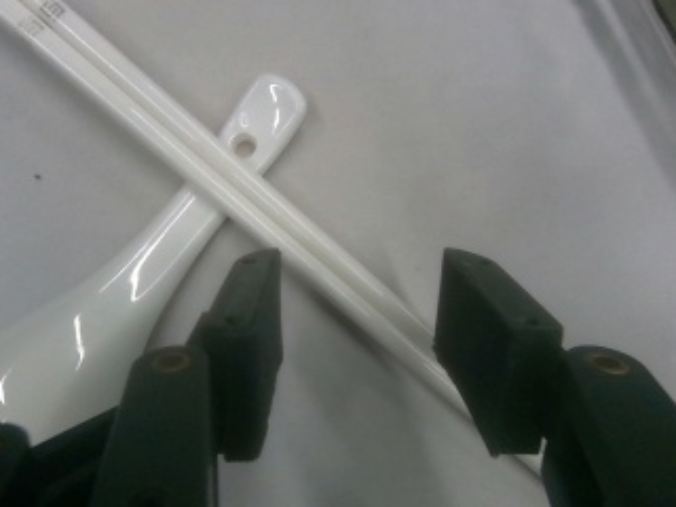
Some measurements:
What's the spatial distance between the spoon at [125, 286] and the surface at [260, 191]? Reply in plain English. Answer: distance from the spoon at [125, 286] to the surface at [260, 191] is roughly 4.2 cm
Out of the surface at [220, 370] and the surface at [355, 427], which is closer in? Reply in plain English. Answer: Of the surface at [220, 370] and the surface at [355, 427], the lower depth value goes to the surface at [220, 370].
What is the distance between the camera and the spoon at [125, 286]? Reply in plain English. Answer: The depth of the spoon at [125, 286] is 11.1 cm.
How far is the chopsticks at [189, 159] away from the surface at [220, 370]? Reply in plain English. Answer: The distance of the chopsticks at [189, 159] from the surface at [220, 370] is about 7.2 cm.
